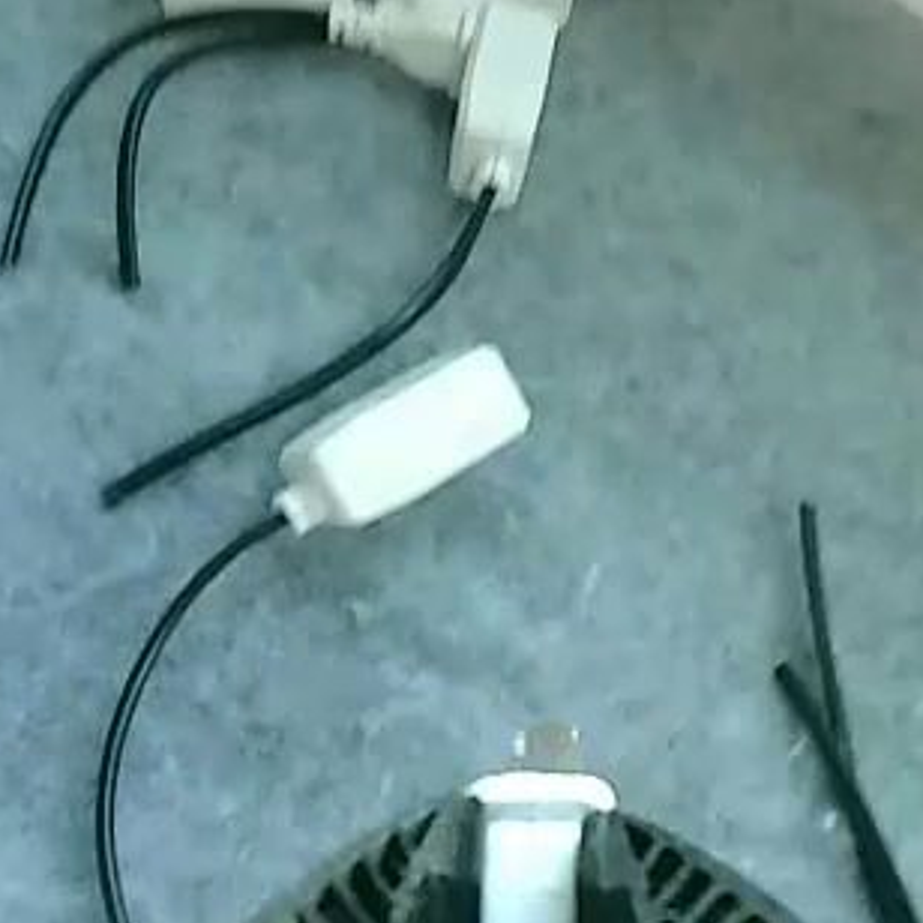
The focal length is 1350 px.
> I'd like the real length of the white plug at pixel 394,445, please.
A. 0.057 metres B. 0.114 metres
A.
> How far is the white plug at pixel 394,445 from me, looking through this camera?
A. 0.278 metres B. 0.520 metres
A.
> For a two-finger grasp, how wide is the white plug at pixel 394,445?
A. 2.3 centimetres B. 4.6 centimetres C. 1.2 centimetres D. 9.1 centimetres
A.
